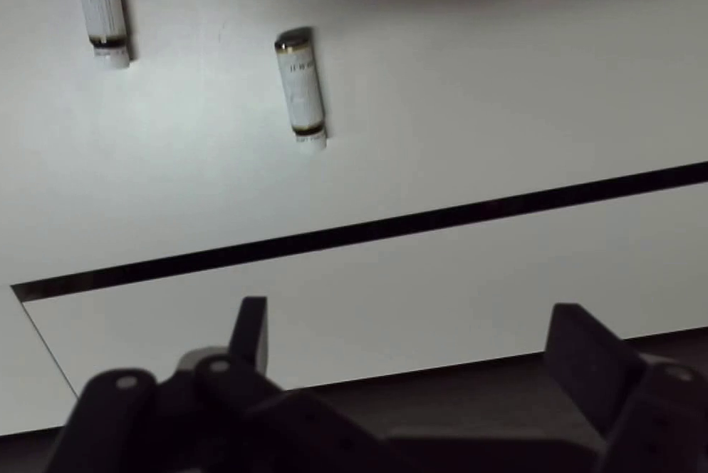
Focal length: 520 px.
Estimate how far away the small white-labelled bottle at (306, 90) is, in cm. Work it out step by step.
Physical span ~ 2.4 cm
Edge pixels: (285, 95), (319, 88)
Span in the image = sqrt((319 - 285)**2 + (95 - 88)**2) = 35 px
Depth = focal length * physical span / span in the image = 520 * 2.4 / 35 = 35.7 cm
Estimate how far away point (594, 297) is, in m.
0.480
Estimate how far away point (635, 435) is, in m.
0.088
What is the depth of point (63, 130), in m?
0.389
